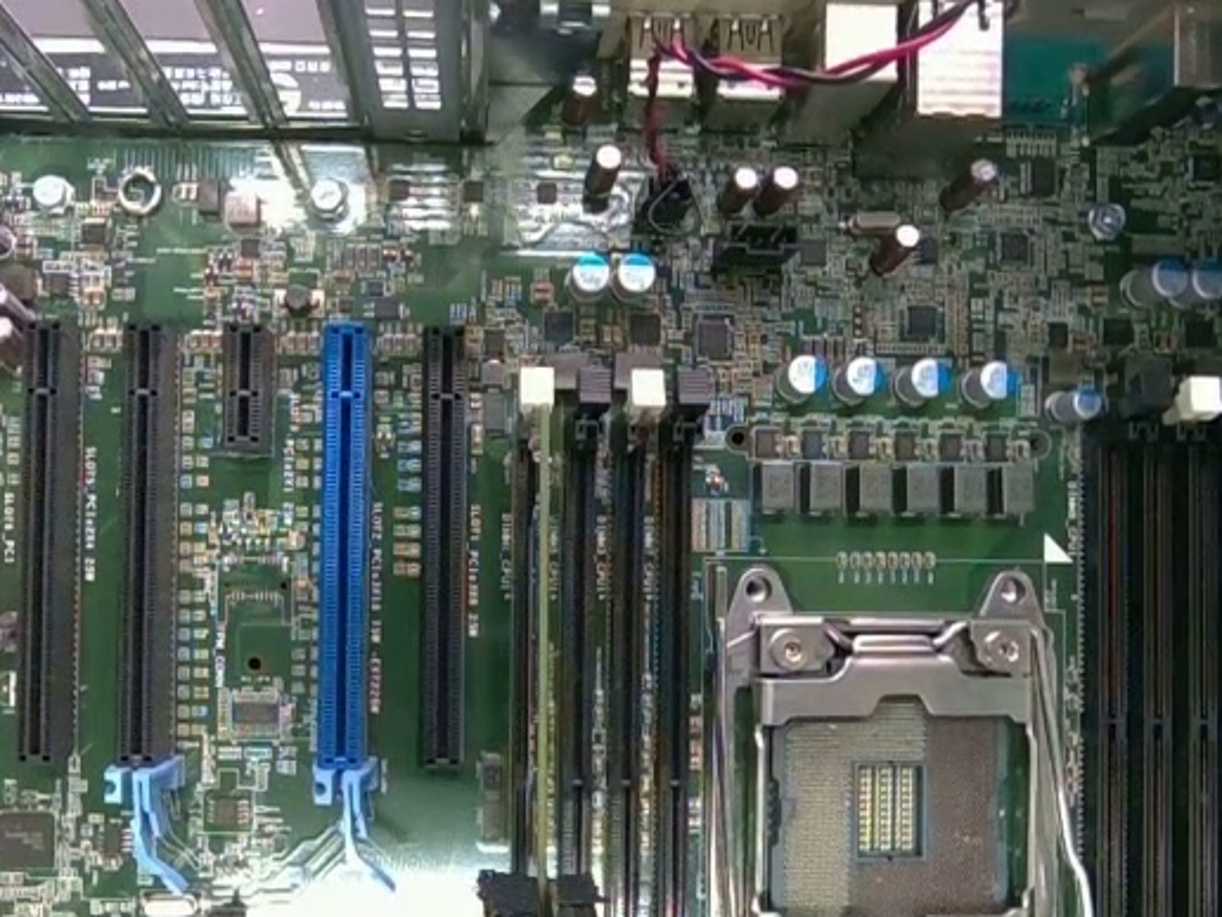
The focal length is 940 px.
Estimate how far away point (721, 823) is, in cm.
19.9
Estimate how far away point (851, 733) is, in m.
0.199
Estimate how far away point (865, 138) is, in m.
0.197
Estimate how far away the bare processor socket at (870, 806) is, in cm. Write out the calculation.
True span ≈ 7.7 cm
Opposite edges: (714, 802), (1064, 811)
Apparent span = sqrt((1064 - 714)^2 + (811 - 802)^2) = 350 px
Distance = focal length * true span / apparent span = 940 * 7.7 / 350 = 20.7 cm
